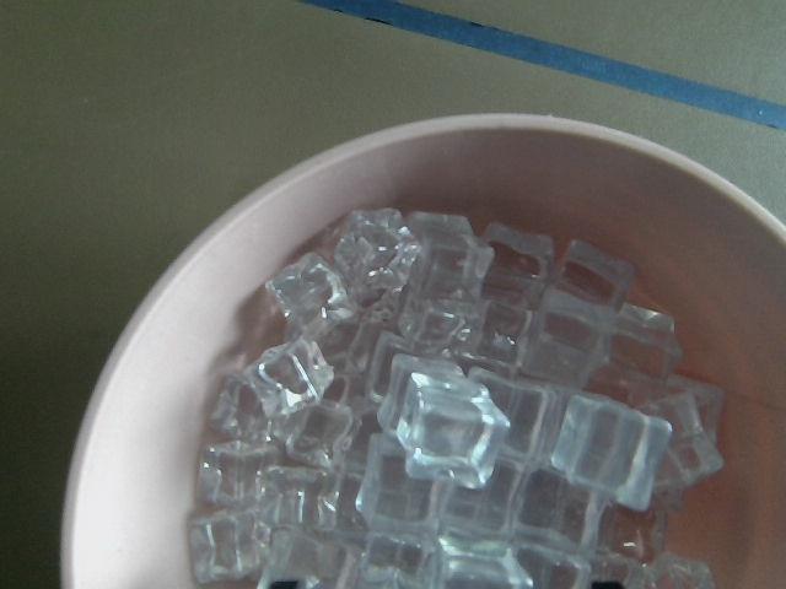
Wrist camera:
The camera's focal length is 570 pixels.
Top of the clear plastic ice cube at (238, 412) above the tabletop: 5.0 centimetres.
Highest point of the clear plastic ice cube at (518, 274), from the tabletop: 4.9 centimetres.
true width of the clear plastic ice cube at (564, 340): 2.4 centimetres.
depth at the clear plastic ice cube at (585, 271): 18.3 centimetres.
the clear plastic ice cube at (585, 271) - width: 2.3 centimetres.
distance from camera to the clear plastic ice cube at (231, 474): 17.9 centimetres.
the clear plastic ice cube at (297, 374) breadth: 2.1 centimetres.
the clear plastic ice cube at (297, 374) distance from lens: 17.5 centimetres.
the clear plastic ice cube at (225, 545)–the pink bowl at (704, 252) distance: 16.6 centimetres.
